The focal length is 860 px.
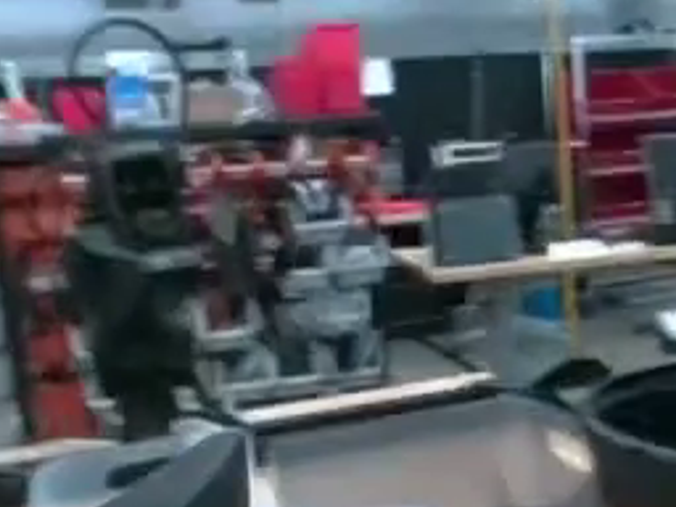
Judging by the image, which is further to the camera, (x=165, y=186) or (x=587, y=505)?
(x=165, y=186)

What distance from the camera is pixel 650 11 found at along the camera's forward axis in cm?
481.8

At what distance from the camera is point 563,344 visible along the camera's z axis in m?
3.481

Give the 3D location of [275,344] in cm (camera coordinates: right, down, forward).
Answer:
(-16.6, 25.5, 237.6)

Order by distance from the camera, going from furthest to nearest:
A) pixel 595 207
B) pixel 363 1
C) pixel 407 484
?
pixel 363 1 → pixel 595 207 → pixel 407 484

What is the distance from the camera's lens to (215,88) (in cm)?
235.9

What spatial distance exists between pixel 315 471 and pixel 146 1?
4623 mm

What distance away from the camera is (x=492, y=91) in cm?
457.1

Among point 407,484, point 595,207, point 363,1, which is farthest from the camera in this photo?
point 363,1

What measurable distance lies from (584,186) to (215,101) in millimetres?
1832

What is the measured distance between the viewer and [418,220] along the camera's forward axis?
267.1 centimetres

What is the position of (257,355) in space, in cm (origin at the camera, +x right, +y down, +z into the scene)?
(-21.8, 28.6, 239.6)

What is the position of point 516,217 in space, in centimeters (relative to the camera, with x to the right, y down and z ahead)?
(50.2, -9.7, 238.3)

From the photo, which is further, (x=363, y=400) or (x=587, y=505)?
(x=363, y=400)

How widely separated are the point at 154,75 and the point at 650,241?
58.73 inches

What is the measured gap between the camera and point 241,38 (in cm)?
483.0

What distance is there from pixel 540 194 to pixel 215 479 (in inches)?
106.97

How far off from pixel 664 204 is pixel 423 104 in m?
1.513

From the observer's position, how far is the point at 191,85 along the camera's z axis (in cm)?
234.9

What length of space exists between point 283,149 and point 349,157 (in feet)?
0.580

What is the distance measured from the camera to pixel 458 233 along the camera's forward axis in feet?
7.775

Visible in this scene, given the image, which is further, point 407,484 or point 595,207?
point 595,207

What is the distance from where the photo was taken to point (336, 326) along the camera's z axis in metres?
2.288
